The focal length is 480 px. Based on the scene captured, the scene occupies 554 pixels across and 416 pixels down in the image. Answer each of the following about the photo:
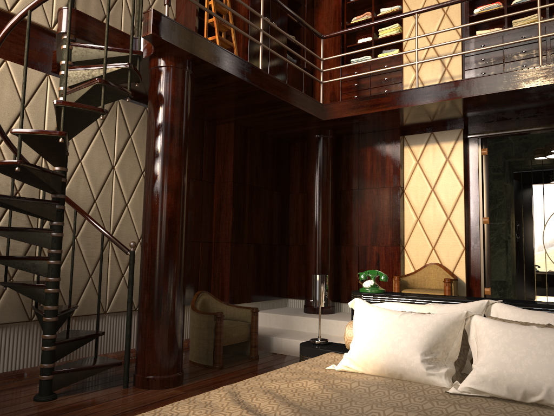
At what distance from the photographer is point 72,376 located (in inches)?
114

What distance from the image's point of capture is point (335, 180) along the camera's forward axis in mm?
5339

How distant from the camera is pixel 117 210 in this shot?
3.94 metres

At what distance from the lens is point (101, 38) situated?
3.14m

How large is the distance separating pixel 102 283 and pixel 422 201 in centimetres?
312

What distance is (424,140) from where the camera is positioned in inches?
193

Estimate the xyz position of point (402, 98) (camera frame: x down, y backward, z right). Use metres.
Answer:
(-0.98, -4.31, 1.13)

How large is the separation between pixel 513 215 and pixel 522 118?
6.47 feet

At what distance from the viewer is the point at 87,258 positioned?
369 centimetres

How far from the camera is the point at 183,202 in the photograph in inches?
128

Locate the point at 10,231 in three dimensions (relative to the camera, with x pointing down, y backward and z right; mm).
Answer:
(133, -2773, -1543)

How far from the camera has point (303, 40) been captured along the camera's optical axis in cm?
576

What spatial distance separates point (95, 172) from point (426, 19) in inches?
144

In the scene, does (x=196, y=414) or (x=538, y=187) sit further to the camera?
(x=538, y=187)

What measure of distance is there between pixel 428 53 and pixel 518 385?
409 cm

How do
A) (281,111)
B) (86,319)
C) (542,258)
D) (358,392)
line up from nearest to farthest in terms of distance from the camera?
(358,392) → (86,319) → (281,111) → (542,258)

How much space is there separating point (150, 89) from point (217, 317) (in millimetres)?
1748

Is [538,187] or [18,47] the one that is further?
[538,187]

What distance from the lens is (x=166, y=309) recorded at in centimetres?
312

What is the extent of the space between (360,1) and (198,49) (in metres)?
3.15

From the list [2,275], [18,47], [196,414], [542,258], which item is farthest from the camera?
[542,258]

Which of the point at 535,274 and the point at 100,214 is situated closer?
the point at 100,214

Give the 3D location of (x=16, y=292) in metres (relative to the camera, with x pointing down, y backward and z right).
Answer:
(0.57, -3.24, -1.76)
